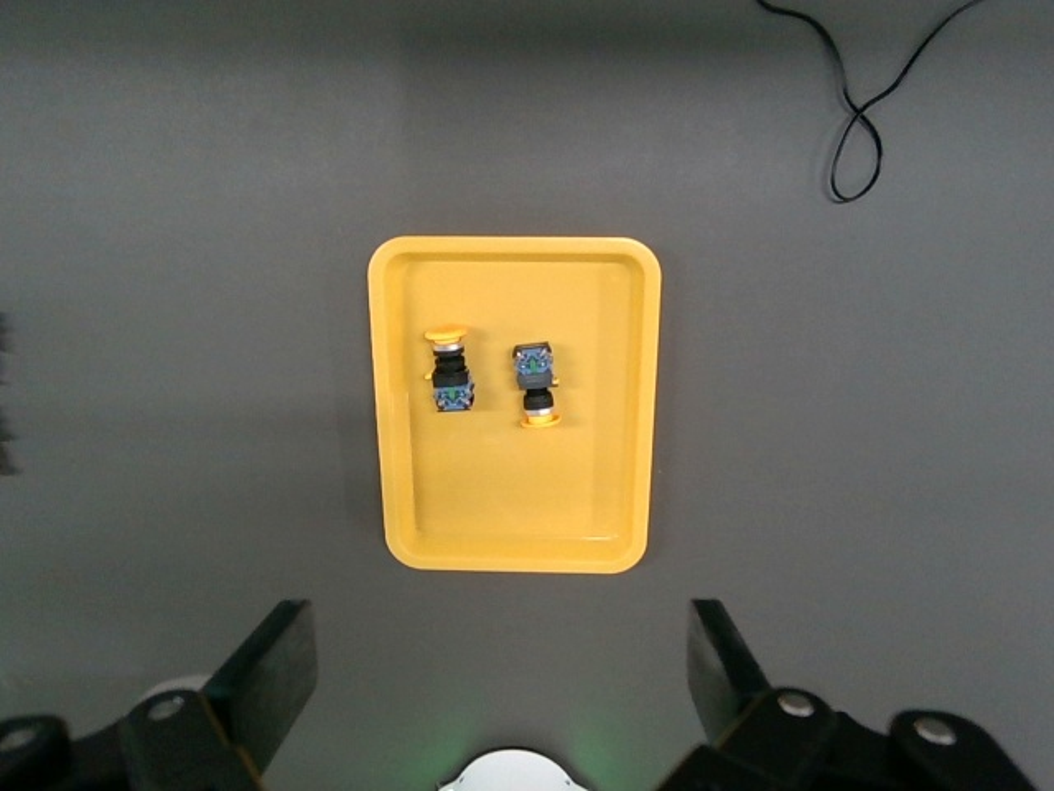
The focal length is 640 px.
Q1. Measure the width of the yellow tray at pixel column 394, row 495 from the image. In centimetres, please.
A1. Around 26.8 cm

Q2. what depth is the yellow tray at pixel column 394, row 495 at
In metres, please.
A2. Around 0.645 m

